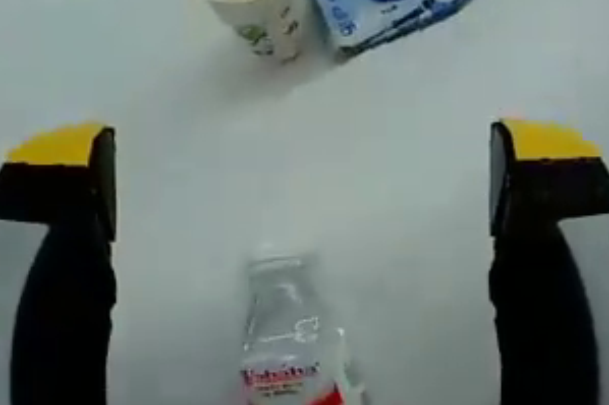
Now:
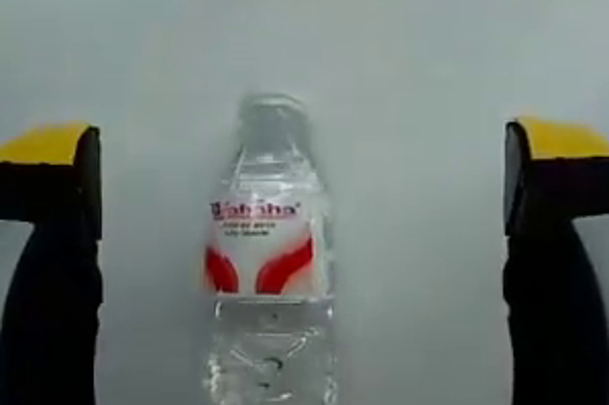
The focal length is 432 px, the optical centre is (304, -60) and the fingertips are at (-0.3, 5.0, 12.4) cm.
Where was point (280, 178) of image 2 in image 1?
[294, 336]
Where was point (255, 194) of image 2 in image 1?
[276, 355]
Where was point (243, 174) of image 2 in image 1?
[259, 336]
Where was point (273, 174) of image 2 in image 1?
[288, 333]
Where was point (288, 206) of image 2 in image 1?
[309, 366]
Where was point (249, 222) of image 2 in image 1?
[277, 384]
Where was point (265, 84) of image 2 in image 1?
[260, 243]
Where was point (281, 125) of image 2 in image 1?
[285, 292]
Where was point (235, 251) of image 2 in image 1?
out of view
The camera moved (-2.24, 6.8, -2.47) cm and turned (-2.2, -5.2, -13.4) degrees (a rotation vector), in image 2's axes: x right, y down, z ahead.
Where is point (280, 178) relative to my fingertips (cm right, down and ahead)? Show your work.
In image 1: (294, 336)
Lens distortion: too large to triangulate
Depth ≈ 15.9 cm
Right of the camera ≈ -1.0 cm
Down from the camera ≈ 9.9 cm
From the fingertips = (right, down, depth) - fingertips = (-1.0, 9.9, 15.9) - (-0.3, 5.0, 12.4) = (-0.7, 4.9, 3.5) cm
Would closing now pinch that exact spot? no
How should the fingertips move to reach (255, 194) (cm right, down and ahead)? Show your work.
In image 1: (276, 355)
Lens distortion: too large to triangulate
Depth ≈ 15.1 cm
Right of the camera ≈ -2.0 cm
Down from the camera ≈ 10.2 cm
From the fingertips = (right, down, depth) - fingertips = (-2.0, 10.2, 15.1) - (-0.3, 5.0, 12.4) = (-1.7, 5.2, 2.7) cm
Would closing now pinch that exact spot? no
